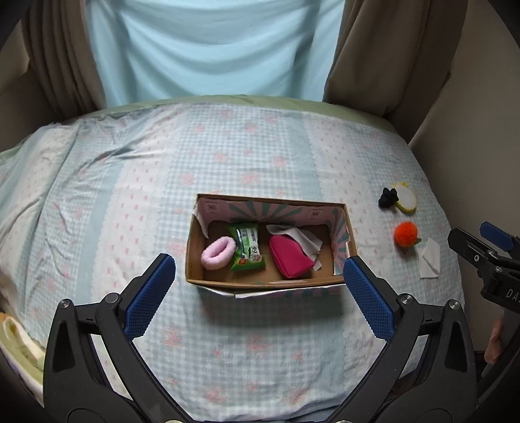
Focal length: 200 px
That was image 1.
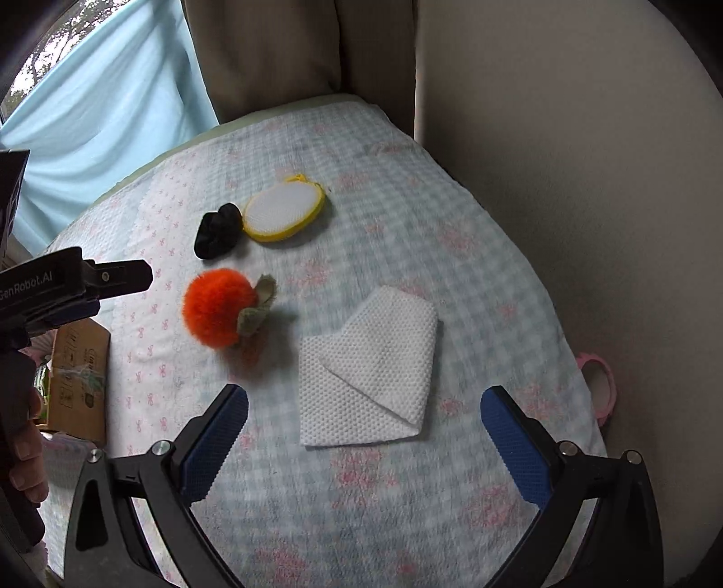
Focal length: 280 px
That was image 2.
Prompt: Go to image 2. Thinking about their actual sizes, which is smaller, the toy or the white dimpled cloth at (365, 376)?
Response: The toy.

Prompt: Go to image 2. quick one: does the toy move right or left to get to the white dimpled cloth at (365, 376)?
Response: Right.

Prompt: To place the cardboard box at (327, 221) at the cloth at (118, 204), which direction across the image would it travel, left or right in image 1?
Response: Left.

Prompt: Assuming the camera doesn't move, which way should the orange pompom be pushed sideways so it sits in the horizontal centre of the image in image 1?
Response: Left.

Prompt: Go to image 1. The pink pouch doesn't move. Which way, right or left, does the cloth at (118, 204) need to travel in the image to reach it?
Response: Right.

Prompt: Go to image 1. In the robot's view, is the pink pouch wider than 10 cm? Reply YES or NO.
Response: NO.

